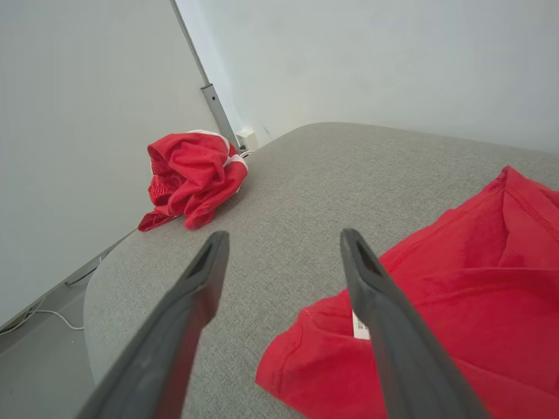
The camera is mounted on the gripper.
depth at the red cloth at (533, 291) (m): 0.138
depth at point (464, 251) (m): 0.189
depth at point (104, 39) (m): 0.765
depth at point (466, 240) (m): 0.197
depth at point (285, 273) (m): 0.244
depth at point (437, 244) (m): 0.203
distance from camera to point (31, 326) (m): 0.966
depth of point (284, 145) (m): 0.480
